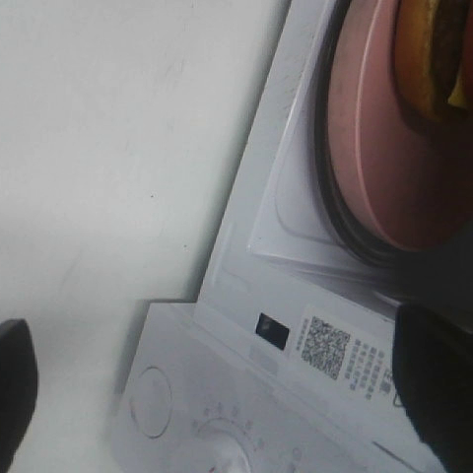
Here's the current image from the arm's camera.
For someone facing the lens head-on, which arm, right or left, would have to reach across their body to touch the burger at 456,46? right
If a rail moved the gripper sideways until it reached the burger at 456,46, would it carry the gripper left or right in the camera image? right
